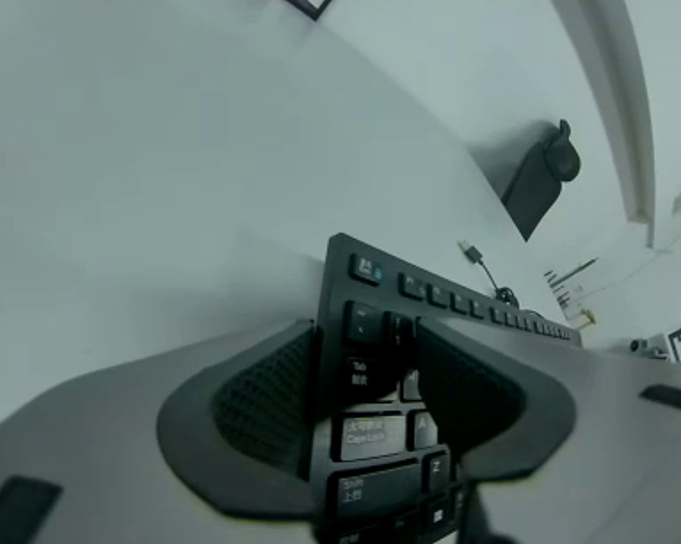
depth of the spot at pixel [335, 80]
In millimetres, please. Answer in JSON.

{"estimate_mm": 324}

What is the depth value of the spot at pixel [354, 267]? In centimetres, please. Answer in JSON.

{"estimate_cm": 10.9}

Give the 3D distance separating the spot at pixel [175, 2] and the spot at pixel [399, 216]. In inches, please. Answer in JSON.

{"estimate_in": 12.5}

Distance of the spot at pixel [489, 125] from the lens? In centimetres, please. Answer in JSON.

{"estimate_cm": 77.1}

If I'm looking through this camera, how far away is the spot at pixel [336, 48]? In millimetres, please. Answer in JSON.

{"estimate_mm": 448}

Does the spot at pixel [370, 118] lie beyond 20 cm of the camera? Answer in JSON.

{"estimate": true}

